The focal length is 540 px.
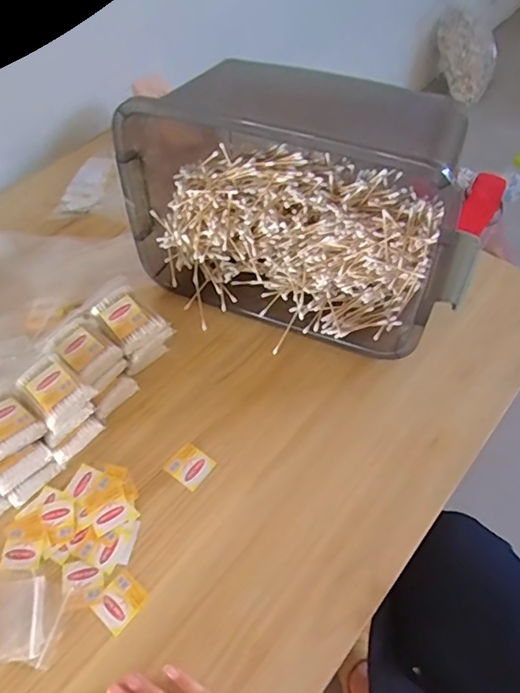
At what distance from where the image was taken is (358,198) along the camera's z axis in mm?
662

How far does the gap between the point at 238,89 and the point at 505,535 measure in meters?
1.097

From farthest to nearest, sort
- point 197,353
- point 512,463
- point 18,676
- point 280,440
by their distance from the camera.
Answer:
point 512,463 → point 197,353 → point 280,440 → point 18,676

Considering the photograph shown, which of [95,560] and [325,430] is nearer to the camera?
[95,560]

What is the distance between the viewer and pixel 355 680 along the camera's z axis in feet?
2.731

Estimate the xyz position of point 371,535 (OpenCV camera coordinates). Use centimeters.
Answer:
(11.2, 18.9, 54.2)

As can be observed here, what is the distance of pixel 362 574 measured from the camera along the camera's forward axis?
51.7 centimetres

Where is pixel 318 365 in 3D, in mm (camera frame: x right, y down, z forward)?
(70, 22, 643)

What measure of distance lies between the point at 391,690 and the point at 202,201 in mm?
653

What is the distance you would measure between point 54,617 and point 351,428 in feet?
1.140

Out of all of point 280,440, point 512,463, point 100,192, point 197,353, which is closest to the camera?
point 280,440

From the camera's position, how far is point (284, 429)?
613mm

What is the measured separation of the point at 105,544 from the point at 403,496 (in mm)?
304

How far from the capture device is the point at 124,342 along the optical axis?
1.958 feet

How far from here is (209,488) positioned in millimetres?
566

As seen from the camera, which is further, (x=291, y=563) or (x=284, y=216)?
(x=284, y=216)

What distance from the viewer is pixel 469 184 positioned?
132.5cm

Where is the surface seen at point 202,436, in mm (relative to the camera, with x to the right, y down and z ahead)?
(-64, 100, 598)

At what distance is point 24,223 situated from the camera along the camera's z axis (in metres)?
0.809

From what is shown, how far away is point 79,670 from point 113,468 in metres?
0.186

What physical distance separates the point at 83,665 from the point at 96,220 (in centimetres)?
58.0

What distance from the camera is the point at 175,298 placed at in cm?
70.7
